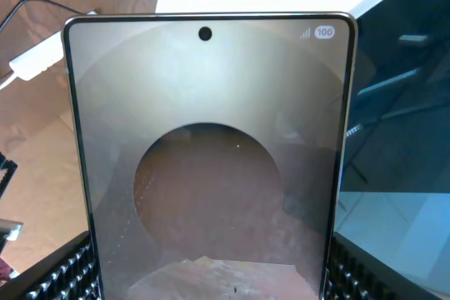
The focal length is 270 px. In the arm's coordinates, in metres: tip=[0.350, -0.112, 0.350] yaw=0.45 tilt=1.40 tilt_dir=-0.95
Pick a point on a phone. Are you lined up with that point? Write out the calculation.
Phone: at (210, 92)
Going straight down, the gripper lands at: (212, 246)
Offset right in the image ≈ 0.035 m
Offset up in the image ≈ 0.011 m
Image right, in the arm's axes = (cos(yaw), sin(yaw)) = (cos(0.45), sin(0.45)) = (0.900, 0.435)
Image up, in the arm's axes = (-sin(yaw), cos(yaw)) = (-0.435, 0.900)
Move = offset right × image right + offset up × image up = 0.035 × (0.900, 0.435) + 0.011 × (-0.435, 0.900) = (0.027, 0.025) m
New position = tip + move = (0.350, -0.112) + (0.027, 0.025) = (0.377, -0.087) m
Length of the move = √(0.027² + 0.025²) = 0.037 m
Lined up (within 0.02 m)? 0.037 ≥ 0.02, so no
